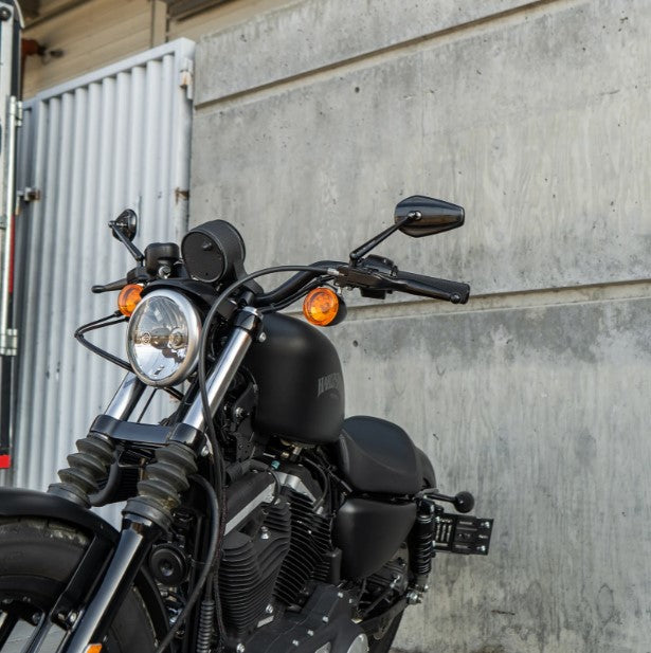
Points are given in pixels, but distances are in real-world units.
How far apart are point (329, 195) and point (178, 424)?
2.63 metres

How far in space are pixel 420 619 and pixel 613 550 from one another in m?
0.95

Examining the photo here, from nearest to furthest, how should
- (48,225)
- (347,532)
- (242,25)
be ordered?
(347,532)
(242,25)
(48,225)

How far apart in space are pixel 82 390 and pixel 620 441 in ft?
10.9

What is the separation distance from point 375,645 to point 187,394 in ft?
4.93

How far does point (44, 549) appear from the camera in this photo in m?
1.84

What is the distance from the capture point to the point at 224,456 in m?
2.28

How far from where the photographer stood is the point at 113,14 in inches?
273

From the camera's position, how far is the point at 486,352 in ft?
12.7

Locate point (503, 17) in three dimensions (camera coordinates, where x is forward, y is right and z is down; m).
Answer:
(3.95, 0.78, -1.36)

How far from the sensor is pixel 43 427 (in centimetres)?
575

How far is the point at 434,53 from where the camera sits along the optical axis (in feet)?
13.7

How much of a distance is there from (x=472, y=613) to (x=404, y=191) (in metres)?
1.91

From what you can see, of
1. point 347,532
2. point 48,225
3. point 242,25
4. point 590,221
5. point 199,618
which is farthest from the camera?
point 48,225

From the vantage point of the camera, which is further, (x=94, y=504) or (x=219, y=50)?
(x=219, y=50)

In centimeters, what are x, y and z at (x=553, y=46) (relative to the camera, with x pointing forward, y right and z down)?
(378, 96, -118)

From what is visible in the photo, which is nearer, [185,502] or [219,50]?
[185,502]

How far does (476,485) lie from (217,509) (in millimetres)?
1997

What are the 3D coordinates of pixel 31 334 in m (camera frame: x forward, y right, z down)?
(5.96, -1.95, 0.06)

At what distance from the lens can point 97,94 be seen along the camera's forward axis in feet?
18.7

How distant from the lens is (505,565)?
3695mm

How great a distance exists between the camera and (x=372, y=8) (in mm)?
4426

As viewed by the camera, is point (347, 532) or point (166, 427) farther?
point (347, 532)
